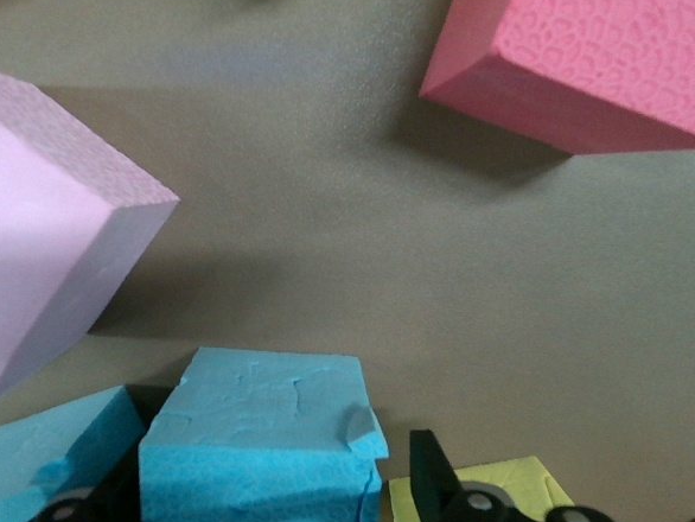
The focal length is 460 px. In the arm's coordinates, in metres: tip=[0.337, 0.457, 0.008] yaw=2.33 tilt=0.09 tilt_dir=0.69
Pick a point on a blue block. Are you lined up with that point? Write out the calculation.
Blue block: pixel (257, 462)
Going straight down, the gripper lands at: (287, 440)
Error right in the image ≈ -0.003 m
Error up in the image ≈ 0.024 m, ignoring height (the point only appears below the landing spot because of the viewpoint)
Image right, in the arm's axes = (cos(yaw), sin(yaw)) = (cos(2.33), sin(2.33)) = (-0.688, 0.725)
Image up, in the arm's axes = (-sin(yaw), cos(yaw)) = (-0.725, -0.688)
Move = error right · image right + error up · image up = -0.003 · (-0.688, 0.725) + 0.024 · (-0.725, -0.688) = (-0.015, -0.019) m
New position = tip + move = (0.337, 0.457) + (-0.015, -0.019) = (0.322, 0.438) m
Length of the move = √((-0.015)² + (-0.019)²) = 0.024 m
Lined up (within 0.02 m)? 0.024 ≥ 0.02, so no
